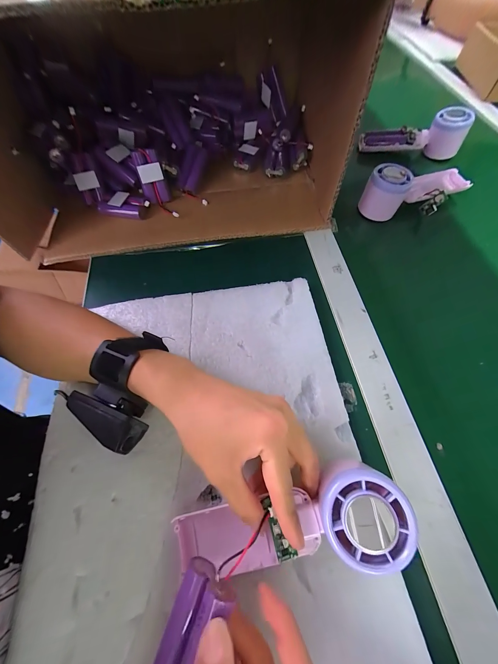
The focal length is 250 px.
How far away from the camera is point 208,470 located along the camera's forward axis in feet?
0.569

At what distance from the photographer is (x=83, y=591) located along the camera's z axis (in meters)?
0.185

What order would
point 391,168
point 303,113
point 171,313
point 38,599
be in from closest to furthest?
point 38,599 < point 171,313 < point 391,168 < point 303,113

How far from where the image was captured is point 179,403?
18.8cm

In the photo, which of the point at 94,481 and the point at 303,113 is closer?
the point at 94,481

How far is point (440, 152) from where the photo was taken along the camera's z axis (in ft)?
1.490

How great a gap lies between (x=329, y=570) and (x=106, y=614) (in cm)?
16.5

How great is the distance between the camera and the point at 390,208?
373mm

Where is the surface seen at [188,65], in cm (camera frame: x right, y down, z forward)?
(-10.0, -44.2, 42.0)

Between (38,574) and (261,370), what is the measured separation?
23.4cm

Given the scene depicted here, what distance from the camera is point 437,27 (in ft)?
2.556

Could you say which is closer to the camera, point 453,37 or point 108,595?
point 108,595

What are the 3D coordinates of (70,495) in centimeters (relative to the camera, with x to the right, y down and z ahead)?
(-15.0, 13.8, 21.3)

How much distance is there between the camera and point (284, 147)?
41.1cm

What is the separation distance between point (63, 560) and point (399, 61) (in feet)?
4.412

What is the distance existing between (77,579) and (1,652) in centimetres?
5.2

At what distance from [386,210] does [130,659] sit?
530 millimetres

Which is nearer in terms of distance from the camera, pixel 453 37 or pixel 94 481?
pixel 94 481

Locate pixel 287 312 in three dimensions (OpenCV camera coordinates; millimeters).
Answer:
(44, -22, 294)

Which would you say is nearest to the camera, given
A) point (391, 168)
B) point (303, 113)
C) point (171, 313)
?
point (171, 313)

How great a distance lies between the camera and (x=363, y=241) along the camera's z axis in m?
0.416

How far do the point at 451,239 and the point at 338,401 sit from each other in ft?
1.230

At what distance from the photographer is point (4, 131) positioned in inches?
12.83
